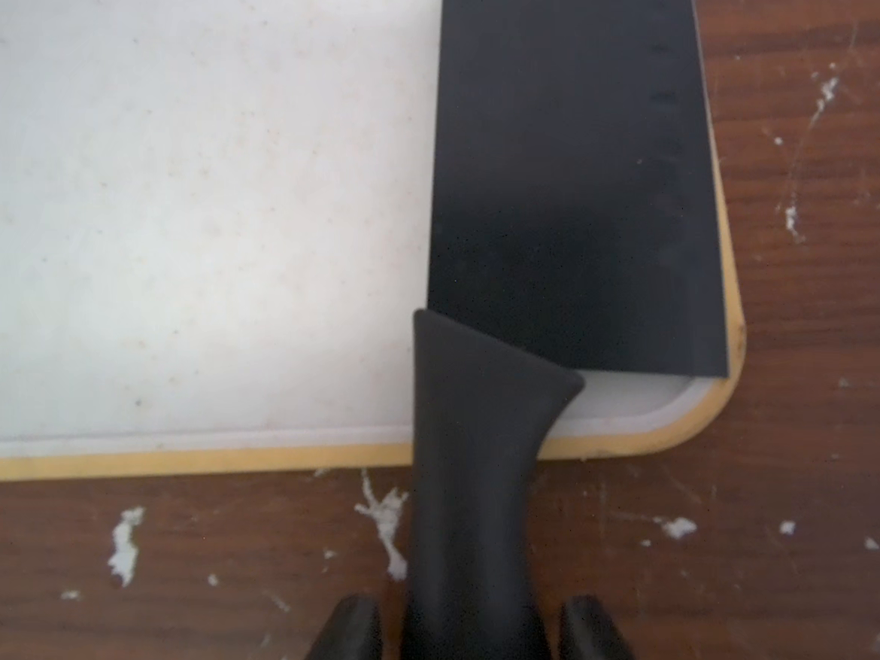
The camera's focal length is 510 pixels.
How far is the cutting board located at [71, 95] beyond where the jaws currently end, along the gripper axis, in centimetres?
8.3 centimetres in the pointing direction.
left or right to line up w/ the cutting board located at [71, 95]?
That's left.
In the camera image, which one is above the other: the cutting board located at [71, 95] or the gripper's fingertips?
In the camera image, the cutting board located at [71, 95] is above the gripper's fingertips.
